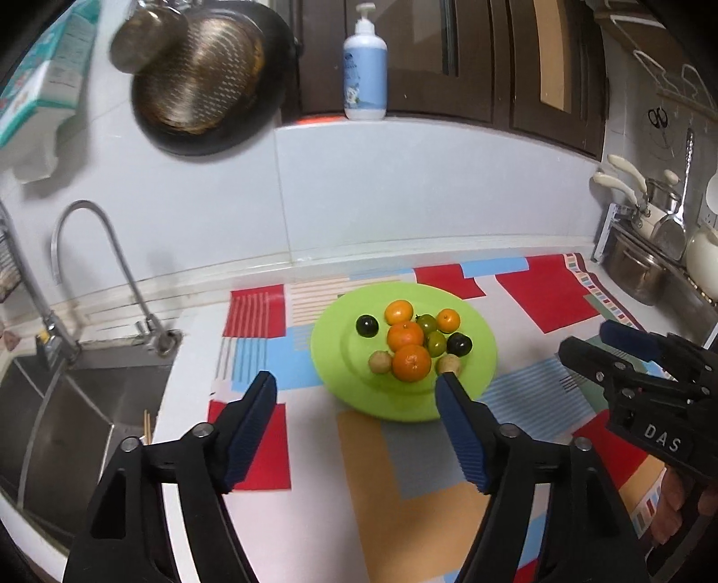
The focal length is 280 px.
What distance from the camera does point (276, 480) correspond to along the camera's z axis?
0.657 feet

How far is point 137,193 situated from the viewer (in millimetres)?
286

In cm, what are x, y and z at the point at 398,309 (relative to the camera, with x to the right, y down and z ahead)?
(5.2, 0.6, 33.6)

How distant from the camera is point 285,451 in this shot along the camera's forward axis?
0.737ft

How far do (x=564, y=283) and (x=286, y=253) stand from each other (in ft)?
1.680

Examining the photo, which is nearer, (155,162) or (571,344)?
(571,344)

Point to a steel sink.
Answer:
(67, 403)

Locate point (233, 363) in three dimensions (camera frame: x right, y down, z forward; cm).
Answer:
(-14.5, 7.1, 29.9)

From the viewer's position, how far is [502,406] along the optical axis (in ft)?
0.820

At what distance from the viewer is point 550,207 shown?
1.396ft

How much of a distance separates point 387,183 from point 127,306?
49.6 centimetres

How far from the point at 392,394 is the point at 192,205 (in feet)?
1.180

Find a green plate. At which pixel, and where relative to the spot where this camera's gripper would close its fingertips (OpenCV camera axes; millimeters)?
(475, 358), offset (137, 28, 159)

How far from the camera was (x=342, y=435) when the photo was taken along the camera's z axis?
0.240 metres

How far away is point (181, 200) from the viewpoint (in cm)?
31.5

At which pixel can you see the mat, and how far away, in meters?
(547, 292), 0.403 meters

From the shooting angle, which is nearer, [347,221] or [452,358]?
[452,358]

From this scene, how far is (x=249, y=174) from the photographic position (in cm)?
31.9

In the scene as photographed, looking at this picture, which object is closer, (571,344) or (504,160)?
(571,344)

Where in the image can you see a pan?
(210, 76)

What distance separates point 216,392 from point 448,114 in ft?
1.716

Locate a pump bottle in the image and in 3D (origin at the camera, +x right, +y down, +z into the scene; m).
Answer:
(365, 67), at (0.012, -0.305, 0.257)

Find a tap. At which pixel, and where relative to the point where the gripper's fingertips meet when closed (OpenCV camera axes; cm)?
(123,262), offset (-29.5, -8.9, 12.4)
